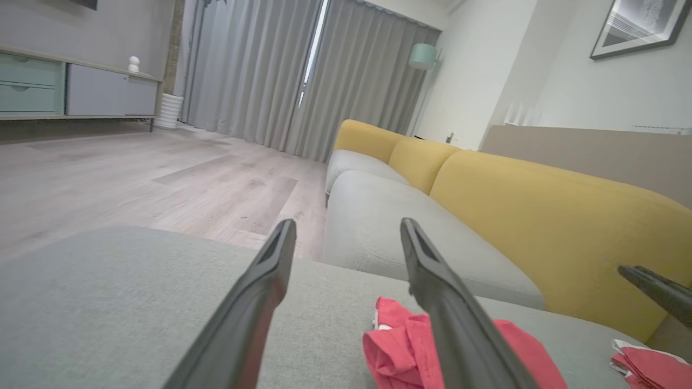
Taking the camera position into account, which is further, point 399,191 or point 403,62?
point 403,62

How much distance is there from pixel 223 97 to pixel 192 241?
3573 millimetres

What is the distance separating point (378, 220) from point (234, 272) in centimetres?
49.8

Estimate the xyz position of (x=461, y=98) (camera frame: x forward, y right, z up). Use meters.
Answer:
(2.278, 1.015, 0.938)

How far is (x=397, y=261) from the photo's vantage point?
613 millimetres

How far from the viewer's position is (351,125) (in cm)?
277.8

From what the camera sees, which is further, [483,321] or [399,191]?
[399,191]

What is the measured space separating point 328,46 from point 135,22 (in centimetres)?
199.7

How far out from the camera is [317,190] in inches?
87.83

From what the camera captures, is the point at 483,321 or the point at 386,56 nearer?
the point at 483,321

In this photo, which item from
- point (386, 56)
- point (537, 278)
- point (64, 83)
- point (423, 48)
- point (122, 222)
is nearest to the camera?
point (537, 278)

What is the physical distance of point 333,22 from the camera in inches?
126.25

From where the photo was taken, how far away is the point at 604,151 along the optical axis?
3.221ft

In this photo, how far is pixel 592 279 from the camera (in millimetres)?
643

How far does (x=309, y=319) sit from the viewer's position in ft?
0.95

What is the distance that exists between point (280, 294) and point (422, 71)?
395.8 centimetres

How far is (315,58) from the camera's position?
3317 millimetres

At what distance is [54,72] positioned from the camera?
54.87 inches

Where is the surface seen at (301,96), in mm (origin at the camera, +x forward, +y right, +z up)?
(3454, -578, 1441)

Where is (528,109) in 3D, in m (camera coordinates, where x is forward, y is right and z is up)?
(1.720, 1.218, 0.644)

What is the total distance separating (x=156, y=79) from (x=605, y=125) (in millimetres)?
3213

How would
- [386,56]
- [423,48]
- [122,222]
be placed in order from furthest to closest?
1. [386,56]
2. [423,48]
3. [122,222]

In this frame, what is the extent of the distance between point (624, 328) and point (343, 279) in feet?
2.62
